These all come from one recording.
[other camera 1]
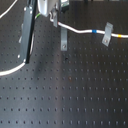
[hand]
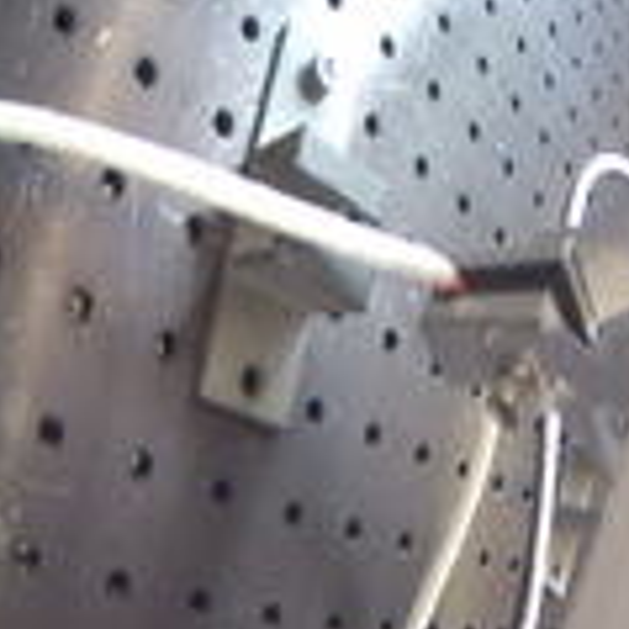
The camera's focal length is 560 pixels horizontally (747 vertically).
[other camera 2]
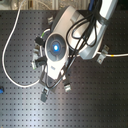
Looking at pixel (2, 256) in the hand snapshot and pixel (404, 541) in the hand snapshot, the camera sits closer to pixel (2, 256) in the hand snapshot.
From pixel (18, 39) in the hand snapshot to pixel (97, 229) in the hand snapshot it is 1.6 in.
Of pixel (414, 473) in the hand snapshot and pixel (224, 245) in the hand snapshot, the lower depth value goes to pixel (224, 245) in the hand snapshot.
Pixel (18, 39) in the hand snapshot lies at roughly 4.6 in from the camera.
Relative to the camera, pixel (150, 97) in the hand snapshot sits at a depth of 5.4 in.
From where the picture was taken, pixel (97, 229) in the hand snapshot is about 5.1 in away.
